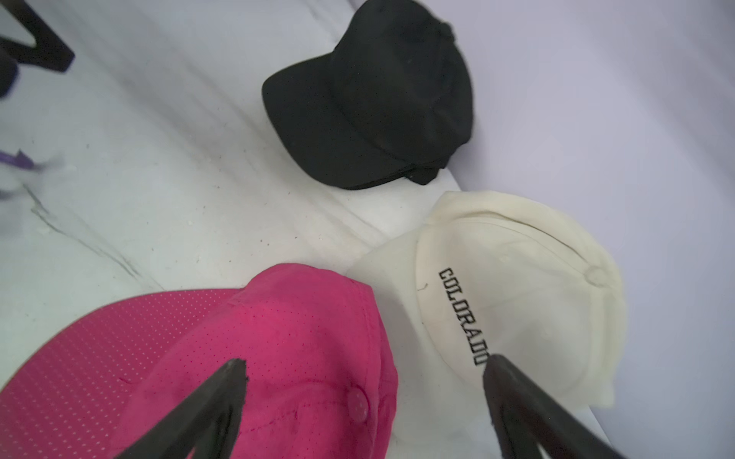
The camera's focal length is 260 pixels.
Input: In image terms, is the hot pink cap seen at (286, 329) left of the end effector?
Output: Yes
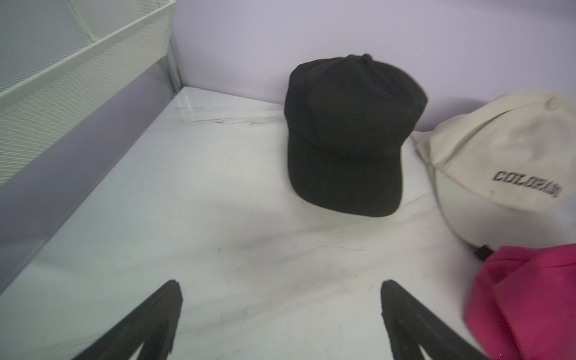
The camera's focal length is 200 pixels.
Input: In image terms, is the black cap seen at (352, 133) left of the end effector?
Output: No
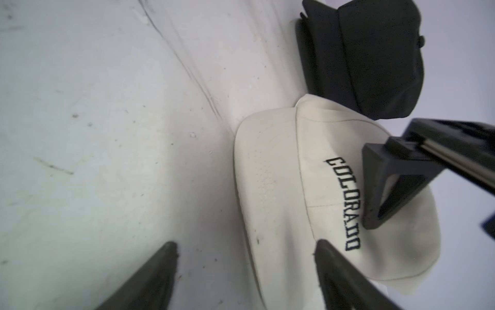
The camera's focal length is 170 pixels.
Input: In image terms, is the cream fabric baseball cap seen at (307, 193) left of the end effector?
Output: No
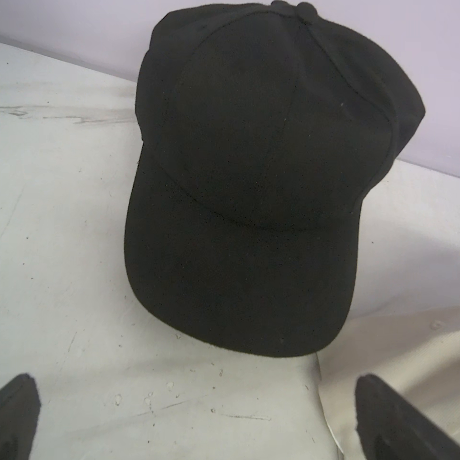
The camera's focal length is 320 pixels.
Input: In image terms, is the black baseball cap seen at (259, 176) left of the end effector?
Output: No
